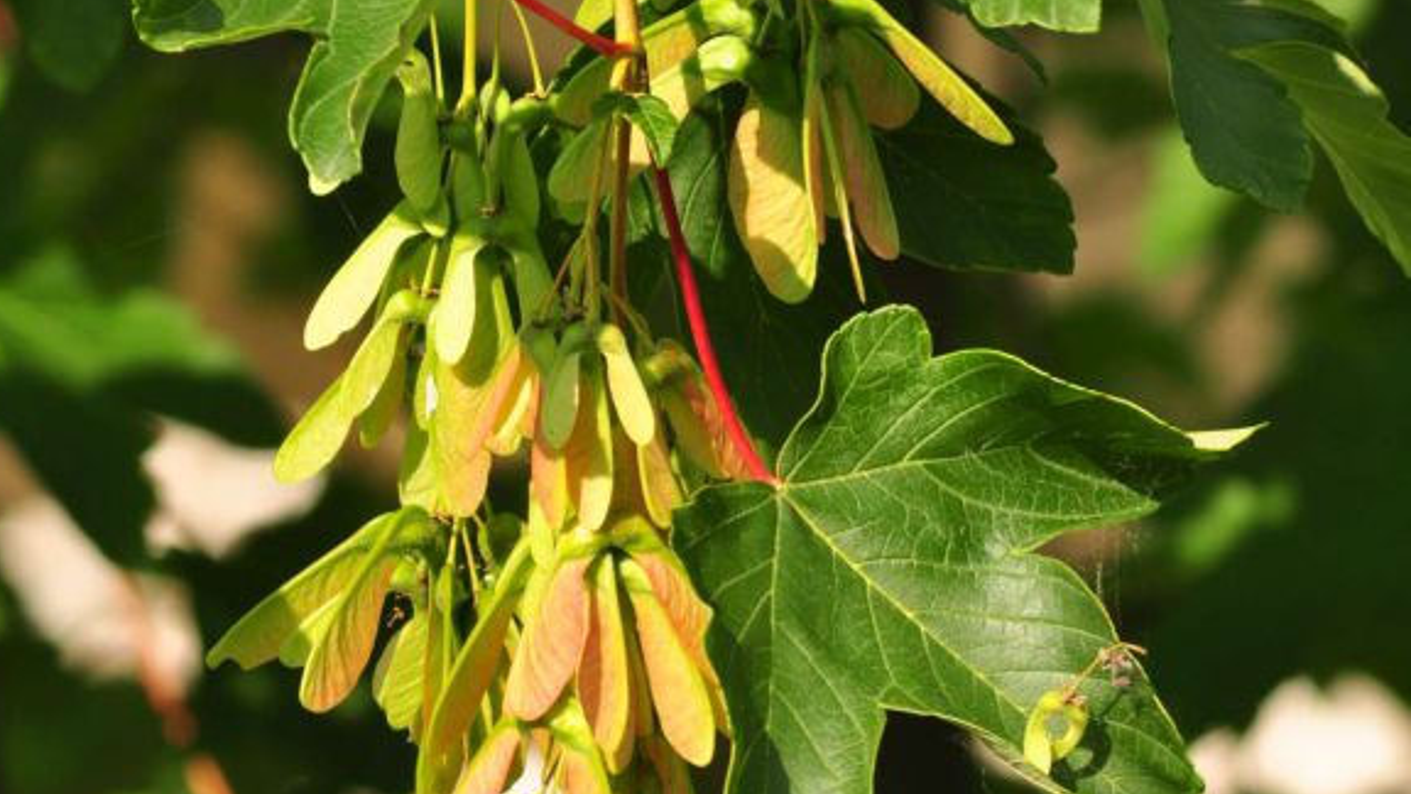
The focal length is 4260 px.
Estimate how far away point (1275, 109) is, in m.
0.619
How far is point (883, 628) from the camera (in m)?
0.609
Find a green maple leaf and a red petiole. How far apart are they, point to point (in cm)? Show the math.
Green maple leaf: pixel (927, 611), depth ≈ 61.0 cm
Red petiole: pixel (704, 329), depth ≈ 59.8 cm
Difference in the image plane ≈ 5.1 cm
Depth difference = 61.0 - 59.8 = 1.2 cm
Straight-line distance = √(difference in the image plane² + depth difference²) = √(5.1² + 1.2²) = 5.2 cm
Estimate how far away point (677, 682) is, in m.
0.572
